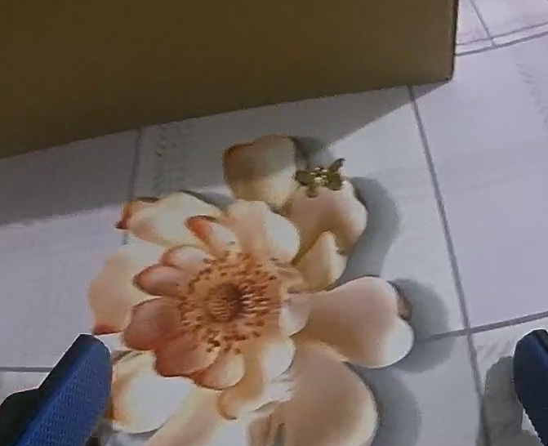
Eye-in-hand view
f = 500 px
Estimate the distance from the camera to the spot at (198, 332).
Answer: 138 mm
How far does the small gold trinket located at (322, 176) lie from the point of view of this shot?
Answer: 152 mm
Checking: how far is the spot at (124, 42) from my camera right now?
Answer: 141 mm
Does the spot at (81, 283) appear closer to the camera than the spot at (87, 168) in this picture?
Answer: yes
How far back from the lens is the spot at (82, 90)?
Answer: 160 mm
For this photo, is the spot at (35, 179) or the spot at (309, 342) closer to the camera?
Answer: the spot at (309, 342)
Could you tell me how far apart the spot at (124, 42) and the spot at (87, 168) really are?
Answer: 56 mm
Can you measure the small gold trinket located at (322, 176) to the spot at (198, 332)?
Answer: 59 mm
